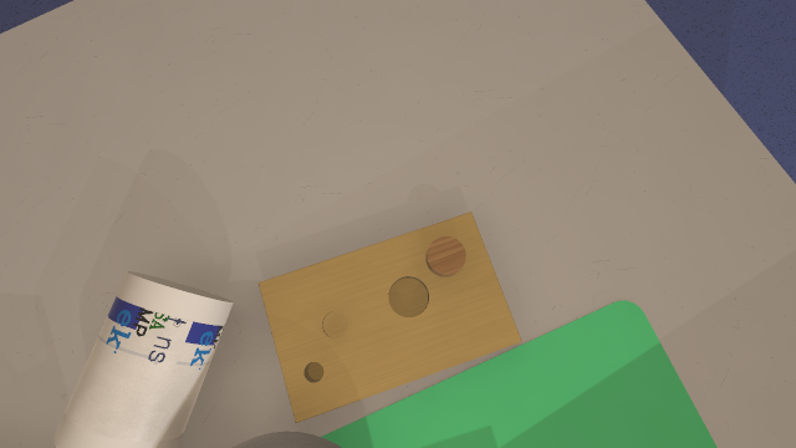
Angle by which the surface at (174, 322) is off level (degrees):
32 degrees
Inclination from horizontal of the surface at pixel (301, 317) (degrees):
0 degrees
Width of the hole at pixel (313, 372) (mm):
13 mm
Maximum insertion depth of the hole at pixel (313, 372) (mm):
13 mm
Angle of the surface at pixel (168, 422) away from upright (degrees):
24 degrees
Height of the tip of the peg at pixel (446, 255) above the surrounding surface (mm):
13 mm
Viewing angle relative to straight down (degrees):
13 degrees
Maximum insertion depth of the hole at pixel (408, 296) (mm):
11 mm
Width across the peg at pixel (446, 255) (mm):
26 mm
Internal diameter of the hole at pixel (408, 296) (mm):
27 mm
